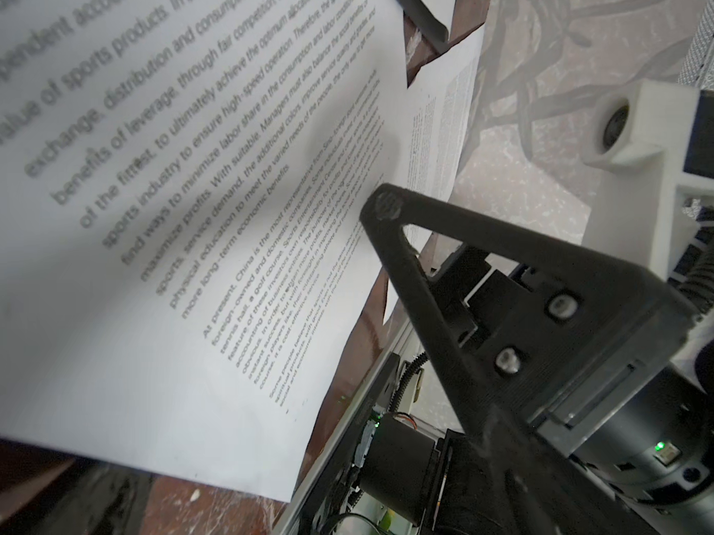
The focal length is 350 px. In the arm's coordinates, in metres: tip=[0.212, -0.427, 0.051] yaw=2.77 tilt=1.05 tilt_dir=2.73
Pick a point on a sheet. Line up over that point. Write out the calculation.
Sheet: at (116, 137)
Spot straight below the gripper: (203, 361)
Error right in the picture ~ -0.010 m
Error up in the picture ~ 0.070 m
Picture right, in the arm's axes = (cos(yaw), sin(yaw)) = (cos(2.77), sin(2.77)) = (-0.932, 0.363)
Picture up, in the arm's axes = (-sin(yaw), cos(yaw)) = (-0.363, -0.932)
Move = error right * picture right + error up * picture up = -0.010 * (-0.932, 0.363) + 0.070 * (-0.363, -0.932) = (-0.016, -0.069) m
New position = tip + move = (0.212, -0.427) + (-0.016, -0.069) = (0.196, -0.496) m
Distance to move = sqrt((-0.016)**2 + (-0.069)**2) = 0.071 m
Lined up before moving (within 0.02 m)? 0.071 >= 0.02, so no
